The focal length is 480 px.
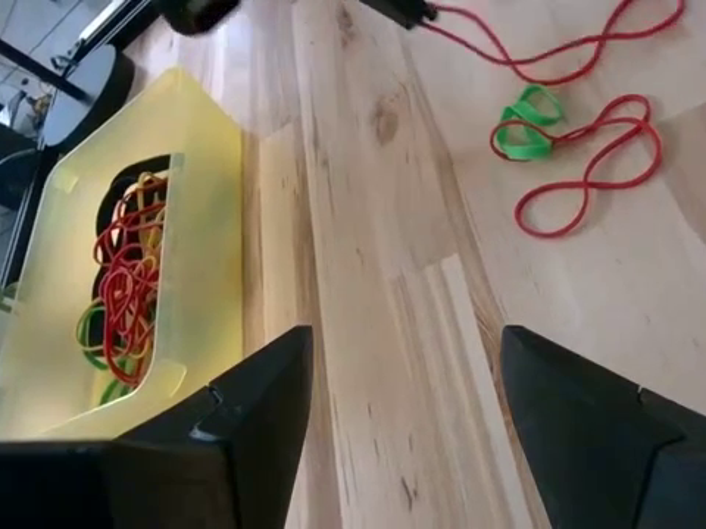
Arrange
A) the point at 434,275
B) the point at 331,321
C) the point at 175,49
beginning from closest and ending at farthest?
the point at 434,275 → the point at 331,321 → the point at 175,49

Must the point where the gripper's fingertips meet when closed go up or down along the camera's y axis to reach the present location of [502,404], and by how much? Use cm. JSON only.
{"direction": "down", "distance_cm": 3.7}

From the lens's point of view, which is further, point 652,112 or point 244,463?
point 652,112

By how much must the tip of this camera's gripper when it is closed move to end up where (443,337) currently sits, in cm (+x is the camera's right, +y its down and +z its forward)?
(2.7, 1.3, 10.9)

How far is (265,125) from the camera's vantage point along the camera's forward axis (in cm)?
38.0

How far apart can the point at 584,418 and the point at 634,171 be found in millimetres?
161

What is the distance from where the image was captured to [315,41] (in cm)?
38.3

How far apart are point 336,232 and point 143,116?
21.6cm

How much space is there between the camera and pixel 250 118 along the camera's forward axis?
39.8 centimetres

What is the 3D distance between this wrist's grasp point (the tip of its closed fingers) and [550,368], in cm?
3.4

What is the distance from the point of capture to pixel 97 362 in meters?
0.355

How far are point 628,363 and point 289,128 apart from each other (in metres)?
0.278

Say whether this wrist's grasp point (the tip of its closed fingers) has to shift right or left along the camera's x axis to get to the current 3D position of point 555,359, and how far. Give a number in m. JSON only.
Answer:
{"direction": "right", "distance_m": 0.022}

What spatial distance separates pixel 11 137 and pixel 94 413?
377.8cm

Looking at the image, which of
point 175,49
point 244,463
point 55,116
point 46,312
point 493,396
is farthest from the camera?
point 55,116

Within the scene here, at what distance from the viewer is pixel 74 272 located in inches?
16.20

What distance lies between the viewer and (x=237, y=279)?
1.043 feet

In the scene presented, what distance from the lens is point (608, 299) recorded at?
182 mm

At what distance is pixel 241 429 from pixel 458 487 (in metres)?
0.153

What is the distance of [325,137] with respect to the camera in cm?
32.9

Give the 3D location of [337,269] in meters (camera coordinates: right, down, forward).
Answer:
(-0.009, 0.003, 0.274)

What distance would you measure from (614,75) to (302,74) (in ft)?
0.773

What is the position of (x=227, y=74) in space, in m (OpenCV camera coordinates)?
(-0.117, -0.178, 0.452)

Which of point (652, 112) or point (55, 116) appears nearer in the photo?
point (652, 112)

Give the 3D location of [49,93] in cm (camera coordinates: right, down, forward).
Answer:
(-231.9, -131.0, 372.9)

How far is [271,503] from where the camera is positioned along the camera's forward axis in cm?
7.6

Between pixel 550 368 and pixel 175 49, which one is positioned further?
pixel 175 49
